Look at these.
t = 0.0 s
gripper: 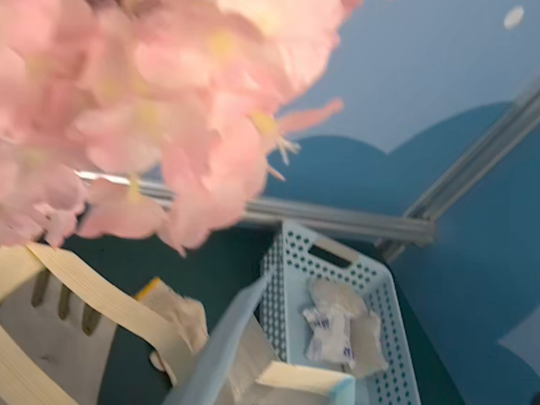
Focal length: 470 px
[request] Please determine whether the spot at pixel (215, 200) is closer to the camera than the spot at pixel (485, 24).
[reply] yep
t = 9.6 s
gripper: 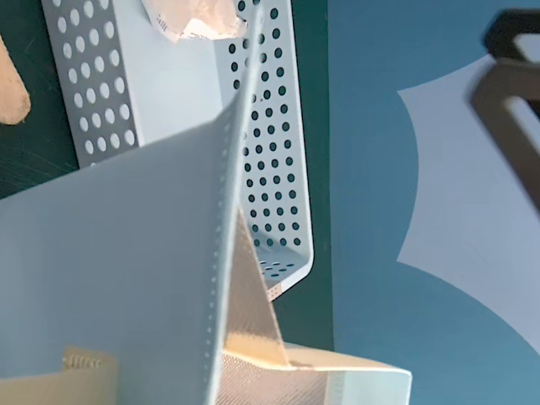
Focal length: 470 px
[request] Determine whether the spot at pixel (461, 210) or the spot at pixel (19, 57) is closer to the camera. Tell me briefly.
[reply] The nearer one is the spot at pixel (19, 57).
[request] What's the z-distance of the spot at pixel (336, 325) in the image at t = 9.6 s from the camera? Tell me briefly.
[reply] About 30.0 in.
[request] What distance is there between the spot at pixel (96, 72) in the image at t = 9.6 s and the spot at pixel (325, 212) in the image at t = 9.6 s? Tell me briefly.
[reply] Around 19.0 in, point to point.
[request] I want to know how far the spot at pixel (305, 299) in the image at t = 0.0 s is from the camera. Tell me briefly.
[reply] 29.6 in, roughly.
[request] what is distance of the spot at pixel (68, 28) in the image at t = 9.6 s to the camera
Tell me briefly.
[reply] Close to 12.6 in.
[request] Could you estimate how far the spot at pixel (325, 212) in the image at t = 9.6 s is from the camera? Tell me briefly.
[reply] Around 29.4 in.
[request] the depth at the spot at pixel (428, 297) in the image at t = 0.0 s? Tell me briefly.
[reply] Approximately 38.0 in.
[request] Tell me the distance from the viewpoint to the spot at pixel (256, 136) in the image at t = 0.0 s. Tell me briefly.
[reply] Roughly 5.6 in from the viewpoint.
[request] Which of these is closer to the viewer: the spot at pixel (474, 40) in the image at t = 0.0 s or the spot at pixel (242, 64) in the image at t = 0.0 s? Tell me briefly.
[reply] The spot at pixel (242, 64) in the image at t = 0.0 s, I think.
